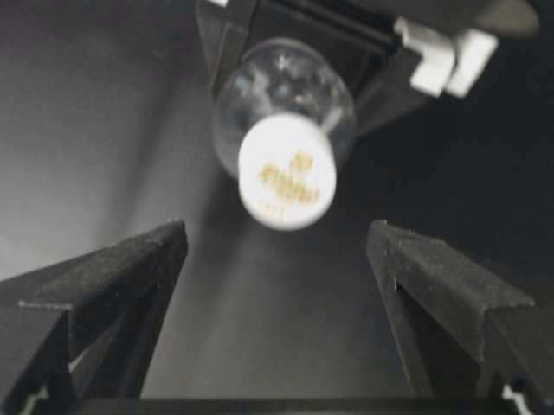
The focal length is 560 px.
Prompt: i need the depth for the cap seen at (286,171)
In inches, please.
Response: 7.1 in

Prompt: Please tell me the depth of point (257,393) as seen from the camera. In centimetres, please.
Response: 45.4 cm

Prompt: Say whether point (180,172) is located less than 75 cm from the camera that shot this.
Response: yes

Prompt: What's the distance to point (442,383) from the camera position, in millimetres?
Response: 116 mm

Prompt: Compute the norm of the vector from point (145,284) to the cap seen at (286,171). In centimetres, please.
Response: 7.1 cm

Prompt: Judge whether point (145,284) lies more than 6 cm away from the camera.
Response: yes

